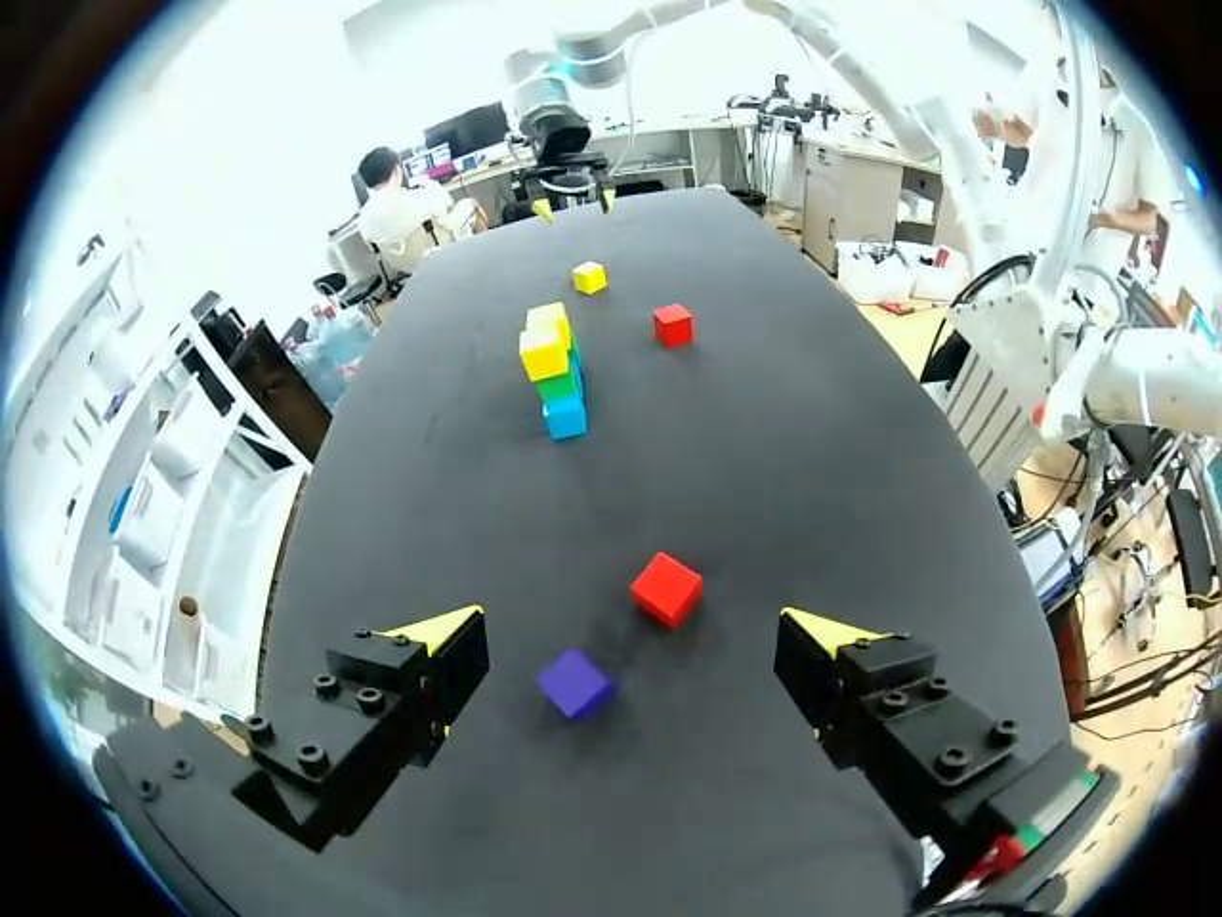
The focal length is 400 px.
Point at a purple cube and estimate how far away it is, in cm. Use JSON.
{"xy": [575, 684], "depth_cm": 19.5}
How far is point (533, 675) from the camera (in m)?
0.228
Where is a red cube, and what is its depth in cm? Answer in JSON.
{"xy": [665, 591], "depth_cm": 22.3}
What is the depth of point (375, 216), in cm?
143.1
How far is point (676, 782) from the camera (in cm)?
17.7
